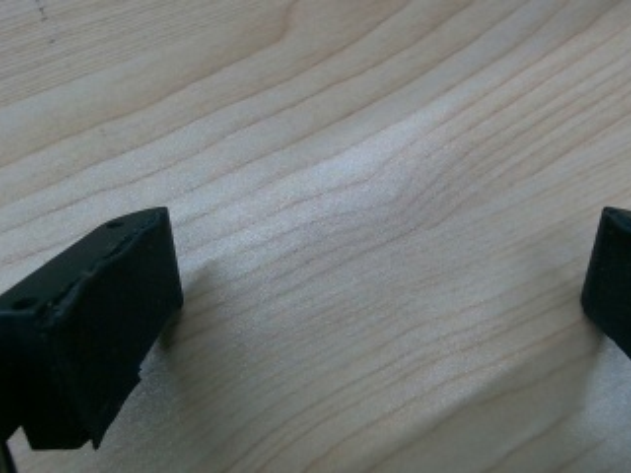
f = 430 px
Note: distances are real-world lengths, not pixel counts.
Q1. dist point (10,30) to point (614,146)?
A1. About 16.8 cm.

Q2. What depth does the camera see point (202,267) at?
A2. About 9.8 cm.

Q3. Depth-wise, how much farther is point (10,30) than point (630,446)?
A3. About 4.5 cm.

